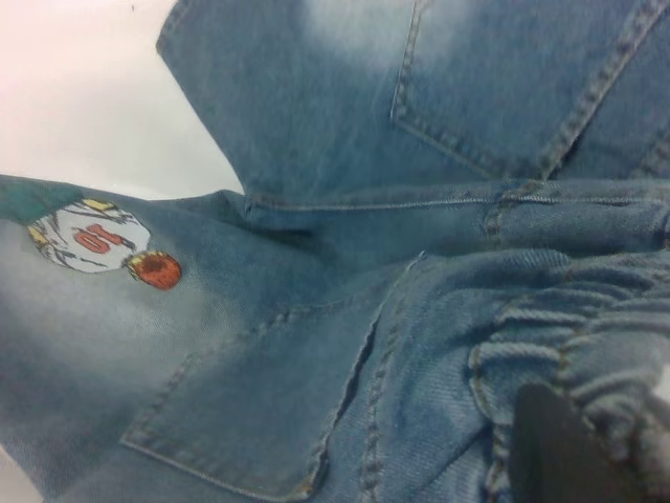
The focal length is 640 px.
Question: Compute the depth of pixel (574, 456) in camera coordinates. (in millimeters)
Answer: 96 millimeters

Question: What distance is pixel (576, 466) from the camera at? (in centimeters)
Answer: 9 centimeters

